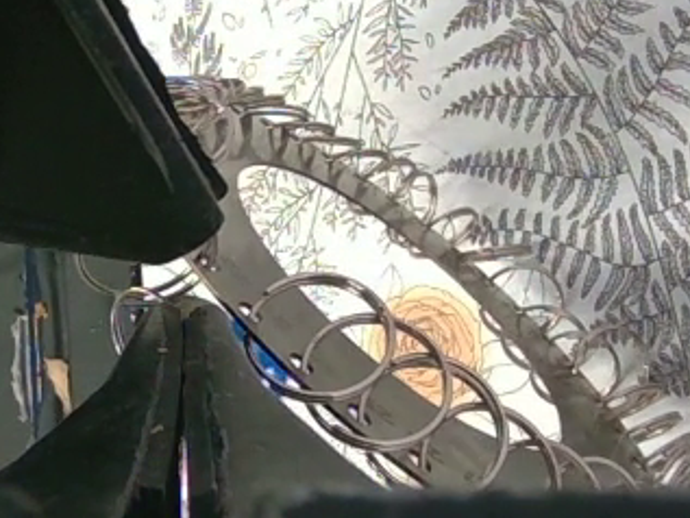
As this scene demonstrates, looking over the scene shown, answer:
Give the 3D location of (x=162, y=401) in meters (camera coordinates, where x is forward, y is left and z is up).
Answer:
(0.100, 0.020, -0.015)

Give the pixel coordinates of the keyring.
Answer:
(584,375)

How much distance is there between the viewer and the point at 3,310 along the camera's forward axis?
1.313 ft

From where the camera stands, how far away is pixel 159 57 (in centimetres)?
36.7

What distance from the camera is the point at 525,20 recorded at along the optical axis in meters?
0.287

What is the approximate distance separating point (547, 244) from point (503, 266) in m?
0.014

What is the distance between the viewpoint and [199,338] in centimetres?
12.2

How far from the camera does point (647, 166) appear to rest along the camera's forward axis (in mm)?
265

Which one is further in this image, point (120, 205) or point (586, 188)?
point (586, 188)

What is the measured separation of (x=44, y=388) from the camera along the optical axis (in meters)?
0.381

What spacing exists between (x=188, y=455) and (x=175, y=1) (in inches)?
12.06

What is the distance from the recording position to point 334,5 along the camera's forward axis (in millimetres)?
324

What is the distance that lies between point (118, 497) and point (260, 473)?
0.013 m

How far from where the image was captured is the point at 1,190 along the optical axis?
0.392 ft

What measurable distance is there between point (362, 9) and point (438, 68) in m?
0.038

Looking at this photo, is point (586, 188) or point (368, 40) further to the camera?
point (368, 40)

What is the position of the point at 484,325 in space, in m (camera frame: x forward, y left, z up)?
(0.285, -0.039, -0.019)

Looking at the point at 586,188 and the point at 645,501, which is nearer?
the point at 645,501
